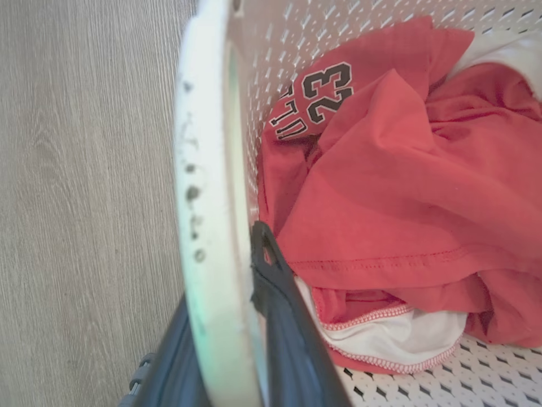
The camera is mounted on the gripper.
1. Between the red jersey at (x=398, y=169) and pixel (x=133, y=287), how far is it? Report lengths in m.
0.342 m
2. How far from pixel (x=439, y=278) is pixel (x=80, y=154)? Report lengths in m.
0.394 m
3. Is it the case that pixel (x=18, y=102) lies farther from the camera than the red jersey at (x=398, y=169)? Reply YES or NO.
YES
4. Check whether the distance from the camera to pixel (x=1, y=241) is below 0.7 m. Reply YES or NO.
YES
5. what's the real distance pixel (x=18, y=102) to pixel (x=91, y=94)
Report lengths in m.
0.096 m
